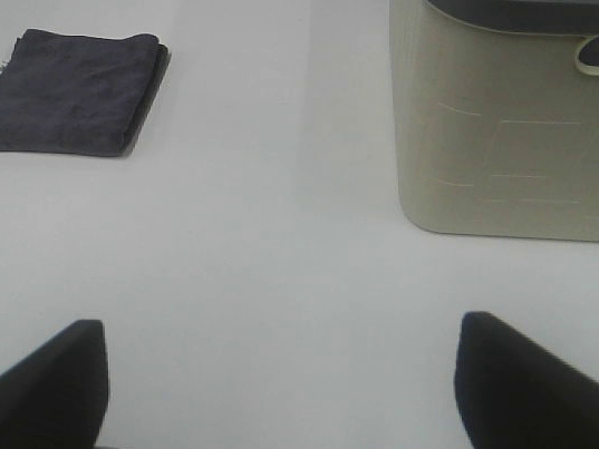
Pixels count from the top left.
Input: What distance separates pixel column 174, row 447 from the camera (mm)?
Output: 345 mm
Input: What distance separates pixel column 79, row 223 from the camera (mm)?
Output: 452 mm
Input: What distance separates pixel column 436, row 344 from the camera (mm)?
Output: 391 mm
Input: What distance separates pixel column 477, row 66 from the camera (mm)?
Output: 315 mm
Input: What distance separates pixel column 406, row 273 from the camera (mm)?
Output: 426 mm
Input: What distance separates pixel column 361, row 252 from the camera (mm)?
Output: 438 mm
